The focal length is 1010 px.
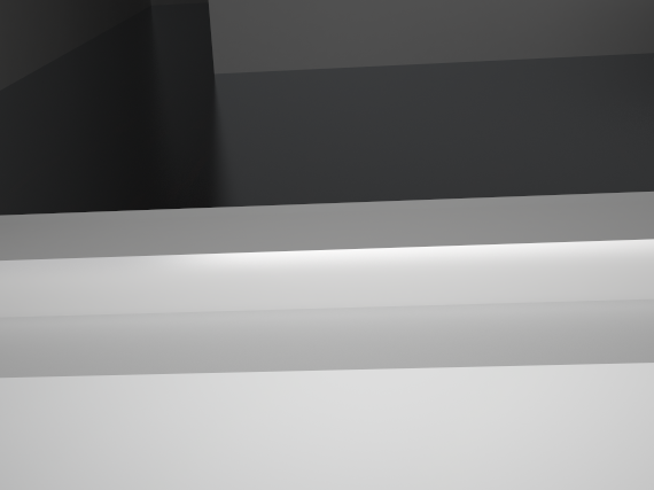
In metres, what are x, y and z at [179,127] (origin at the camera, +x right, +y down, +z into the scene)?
(-0.78, -0.62, 5.36)

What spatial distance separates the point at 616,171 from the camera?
4198mm

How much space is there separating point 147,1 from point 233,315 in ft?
32.5

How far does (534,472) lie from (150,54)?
6621mm

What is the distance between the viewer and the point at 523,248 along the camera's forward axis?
98cm

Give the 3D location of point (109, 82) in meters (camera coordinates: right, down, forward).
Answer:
(-1.45, -1.07, 6.67)

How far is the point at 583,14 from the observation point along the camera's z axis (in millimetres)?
6409

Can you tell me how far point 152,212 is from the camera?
52.0 inches

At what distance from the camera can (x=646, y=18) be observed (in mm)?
6395

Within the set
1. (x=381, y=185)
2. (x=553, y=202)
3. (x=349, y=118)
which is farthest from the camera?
(x=349, y=118)

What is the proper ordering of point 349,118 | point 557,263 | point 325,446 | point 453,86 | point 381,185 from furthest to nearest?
point 453,86, point 349,118, point 381,185, point 325,446, point 557,263

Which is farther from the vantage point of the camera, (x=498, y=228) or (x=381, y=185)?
(x=381, y=185)

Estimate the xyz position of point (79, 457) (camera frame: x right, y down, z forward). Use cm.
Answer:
(-34, 28, 147)

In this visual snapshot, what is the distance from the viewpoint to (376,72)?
6.42m

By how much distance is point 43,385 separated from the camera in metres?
1.43

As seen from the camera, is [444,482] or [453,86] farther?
[453,86]

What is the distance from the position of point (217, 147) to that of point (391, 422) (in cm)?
364

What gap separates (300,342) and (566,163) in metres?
3.58

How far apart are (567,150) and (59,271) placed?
3767 millimetres

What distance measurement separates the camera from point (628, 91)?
18.1ft

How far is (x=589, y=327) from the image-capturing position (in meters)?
0.94

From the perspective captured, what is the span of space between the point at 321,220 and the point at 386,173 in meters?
3.31

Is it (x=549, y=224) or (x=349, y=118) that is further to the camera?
(x=349, y=118)
